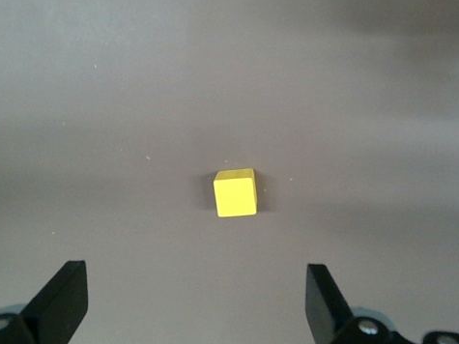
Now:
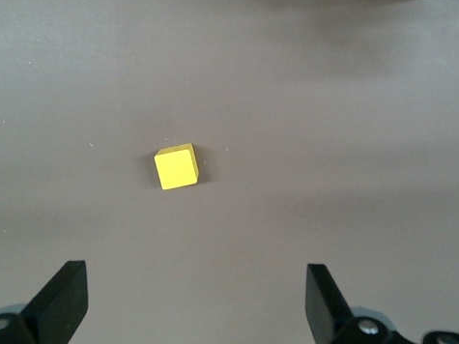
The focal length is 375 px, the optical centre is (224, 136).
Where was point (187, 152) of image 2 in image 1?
[249, 181]
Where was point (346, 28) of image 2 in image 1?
[443, 61]
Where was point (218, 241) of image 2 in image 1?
[269, 274]
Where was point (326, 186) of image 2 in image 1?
[396, 232]
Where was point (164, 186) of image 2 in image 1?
[220, 214]
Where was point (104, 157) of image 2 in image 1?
[160, 171]
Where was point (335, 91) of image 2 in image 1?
[421, 130]
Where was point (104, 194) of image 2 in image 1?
[156, 210]
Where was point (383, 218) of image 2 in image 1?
[457, 276]
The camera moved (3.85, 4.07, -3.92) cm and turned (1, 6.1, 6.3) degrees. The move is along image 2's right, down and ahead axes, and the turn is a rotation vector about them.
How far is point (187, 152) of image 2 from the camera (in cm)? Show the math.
In image 1: (249, 181)
Lens distortion: small
Without the rotation = (249, 181) rotated by (-1, -6.1, -6.3) degrees = (214, 187)
Disparity in y = 187 − 152 = 35 px
Pixels from centre = 187 − 136 = 51 px
Depth = (focal length × move down − pixels from centre × move ahead) / disparity = (375 × 4.07 − 51 × (-3.92)) / 35 = (1526.25 − (-199.92)) / 35 = 1726.17 / 35 = 49.3 cm
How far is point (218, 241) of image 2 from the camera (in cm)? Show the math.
In image 1: (269, 274)
Lens distortion: small
Without the rotation = (269, 274) rotated by (-1, -6.1, -6.3) degrees = (244, 277)
Disparity in y = 277 − 241 = 36 px
Pixels from centre = 277 − 136 = 141 px
Depth = (focal length × move down − pixels from centre × move ahead) / disparity = (375 × 4.07 − 141 × (-3.92)) / 36 = (1526.25 − (-552.72)) / 36 = 2078.97 / 36 = 57.7 cm
